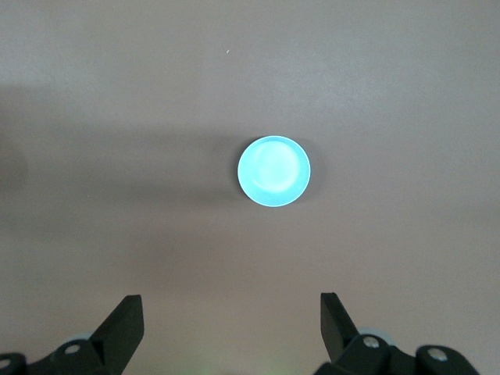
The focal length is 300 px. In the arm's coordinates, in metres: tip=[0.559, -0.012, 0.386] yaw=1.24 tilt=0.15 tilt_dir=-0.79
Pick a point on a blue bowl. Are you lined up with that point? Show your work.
Blue bowl: pixel (273, 167)
Where the gripper would land: (257, 168)
Offset right in the picture ≈ 0.029 m
Offset up in the picture ≈ 0.002 m
Picture right, in the arm's axes = (cos(yaw), sin(yaw)) = (cos(1.24), sin(1.24)) = (0.325, 0.946)
Picture up, in the arm's axes = (-sin(yaw), cos(yaw)) = (-0.946, 0.325)
Move = offset right · picture right + offset up · picture up = 0.029 · (0.325, 0.946) + 0.002 · (-0.946, 0.325) = (0.008, 0.028) m
New position = tip + move = (0.559, -0.012) + (0.008, 0.028) = (0.567, 0.016) m
Length of the move = √(0.008² + 0.028²) = 0.029 m
Lined up (within 0.02 m)? 0.029 ≥ 0.02, so no
